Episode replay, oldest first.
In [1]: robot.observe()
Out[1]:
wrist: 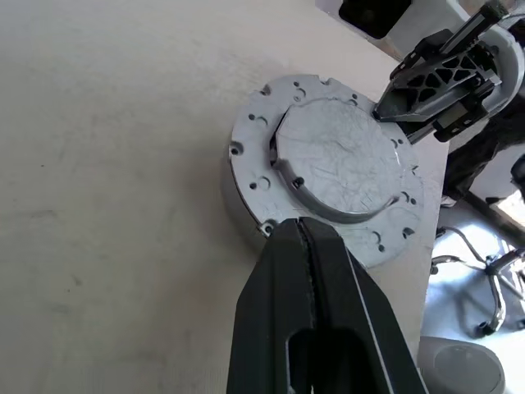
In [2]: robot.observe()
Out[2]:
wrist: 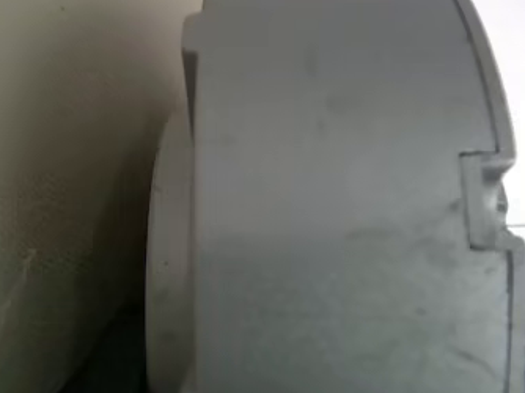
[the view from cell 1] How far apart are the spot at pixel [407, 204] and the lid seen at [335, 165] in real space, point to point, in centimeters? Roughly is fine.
About 4 cm
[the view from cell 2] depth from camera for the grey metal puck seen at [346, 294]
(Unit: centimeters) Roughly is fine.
About 6 cm
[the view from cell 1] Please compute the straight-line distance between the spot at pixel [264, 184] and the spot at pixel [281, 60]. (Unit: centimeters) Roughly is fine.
About 21 cm
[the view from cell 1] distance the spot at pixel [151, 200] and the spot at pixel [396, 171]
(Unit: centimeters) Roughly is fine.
About 12 cm
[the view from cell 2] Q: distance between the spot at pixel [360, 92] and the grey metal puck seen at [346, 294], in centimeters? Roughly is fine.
About 2 cm
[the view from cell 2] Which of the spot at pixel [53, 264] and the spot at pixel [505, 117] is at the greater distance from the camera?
The spot at pixel [53, 264]
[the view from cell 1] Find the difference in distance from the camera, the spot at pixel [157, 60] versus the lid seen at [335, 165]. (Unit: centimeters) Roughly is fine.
About 8 cm
